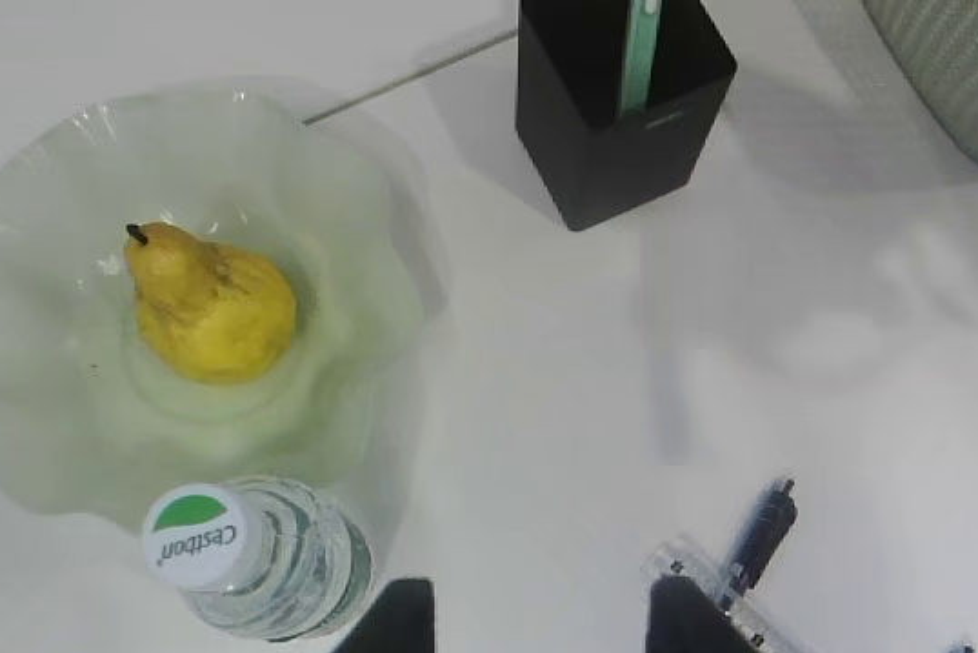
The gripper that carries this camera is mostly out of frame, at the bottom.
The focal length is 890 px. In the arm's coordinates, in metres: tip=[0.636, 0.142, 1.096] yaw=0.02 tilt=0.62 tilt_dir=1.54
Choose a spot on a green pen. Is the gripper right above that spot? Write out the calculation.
Green pen: at (635, 62)
Where the gripper would land: (504, 640)
Error right in the picture ≈ 0.056 m
Error up in the picture ≈ 0.270 m
Picture right, in the arm's axes = (cos(yaw), sin(yaw)) = (cos(0.02), sin(0.02)) = (1.000, 0.020)
Picture up, in the arm's axes = (-sin(yaw), cos(yaw)) = (-0.020, 1.000)
Move = error right × picture right + error up × picture up = 0.056 × (1.000, 0.020) + 0.270 × (-0.020, 1.000) = (0.051, 0.271) m
New position = tip + move = (0.636, 0.142) + (0.051, 0.271) = (0.687, 0.413) m
Length of the move = √(0.051² + 0.271²) = 0.276 m
Lined up (within 0.02 m)? 0.276 ≥ 0.02, so no
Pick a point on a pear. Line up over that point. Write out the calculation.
Pear: at (215, 301)
Where the gripper would land: (504, 640)
Error right in the picture ≈ -0.132 m
Error up in the picture ≈ 0.145 m
Picture right, in the arm's axes = (cos(yaw), sin(yaw)) = (cos(0.02), sin(0.02)) = (1.000, 0.020)
Picture up, in the arm's axes = (-sin(yaw), cos(yaw)) = (-0.020, 1.000)
Move = error right × picture right + error up × picture up = -0.132 × (1.000, 0.020) + 0.145 × (-0.020, 1.000) = (-0.135, 0.142) m
New position = tip + move = (0.636, 0.142) + (-0.135, 0.142) = (0.501, 0.284) m
Length of the move = √((-0.135)² + 0.142²) = 0.196 m
Lined up already (within 0.02 m)? 0.196 ≥ 0.02, so no
